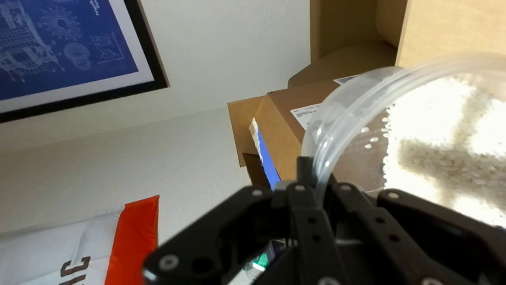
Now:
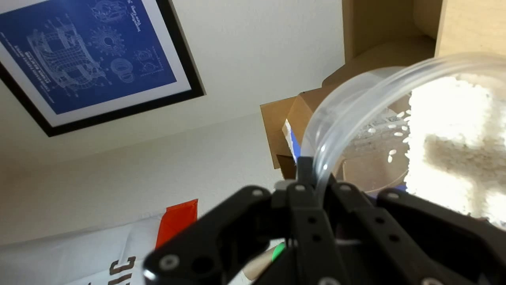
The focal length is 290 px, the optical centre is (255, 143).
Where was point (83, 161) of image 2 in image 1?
[30, 152]
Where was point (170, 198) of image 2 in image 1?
[129, 195]
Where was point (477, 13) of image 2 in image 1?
[434, 29]
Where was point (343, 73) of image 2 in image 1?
[308, 73]
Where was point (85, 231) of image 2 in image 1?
[33, 230]
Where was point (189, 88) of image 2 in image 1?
[151, 78]
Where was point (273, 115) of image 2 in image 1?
[240, 113]
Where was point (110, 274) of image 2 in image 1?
[61, 275]
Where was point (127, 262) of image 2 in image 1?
[81, 262]
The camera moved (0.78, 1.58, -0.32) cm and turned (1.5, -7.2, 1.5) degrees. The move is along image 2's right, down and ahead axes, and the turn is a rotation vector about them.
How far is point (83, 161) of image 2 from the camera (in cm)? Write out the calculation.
In image 1: (30, 152)
Lens distortion: small
With the camera's turn undone = (30, 152) rotated by (-1.5, 7.2, -1.5) degrees = (84, 164)
Disparity in y = 164 - 161 = 3 px, too small to triangulate
Estimated depth ≈ 138.6 cm
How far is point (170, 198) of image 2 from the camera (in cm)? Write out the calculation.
In image 1: (129, 195)
Lens distortion: small
With the camera's turn undone = (129, 195) rotated by (-1.5, 7.2, -1.5) degrees = (171, 203)
Disparity in y = 203 - 198 = 5 px, too small to triangulate
Estimated depth ≈ 105.9 cm
